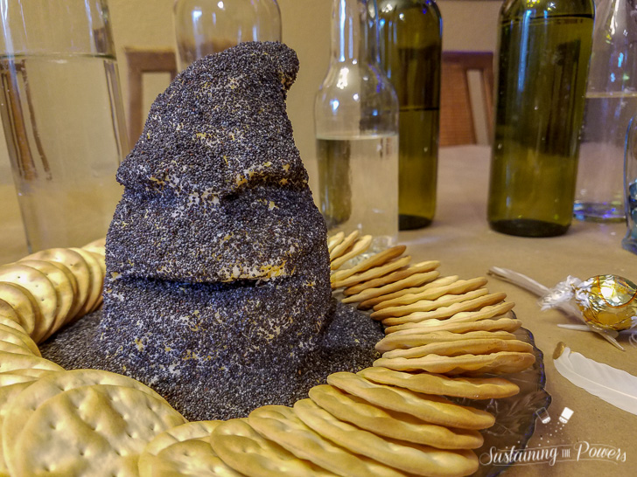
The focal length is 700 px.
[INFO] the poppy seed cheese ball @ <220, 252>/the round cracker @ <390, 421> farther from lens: poppy seed cheese ball
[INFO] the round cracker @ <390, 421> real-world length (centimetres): 5.9
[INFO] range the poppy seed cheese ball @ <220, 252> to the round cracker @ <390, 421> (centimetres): 9.6
